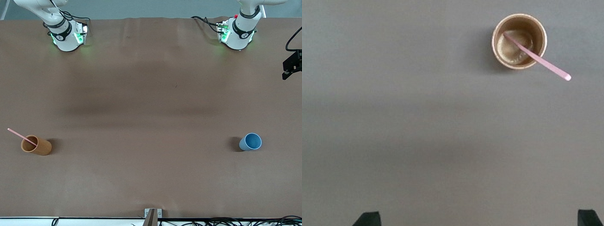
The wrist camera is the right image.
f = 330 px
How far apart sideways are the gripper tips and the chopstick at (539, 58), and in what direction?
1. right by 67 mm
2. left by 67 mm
1. right by 67 mm
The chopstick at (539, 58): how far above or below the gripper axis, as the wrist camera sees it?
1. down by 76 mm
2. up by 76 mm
2. up by 76 mm
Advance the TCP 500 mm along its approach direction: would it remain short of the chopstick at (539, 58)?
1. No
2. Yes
1. No
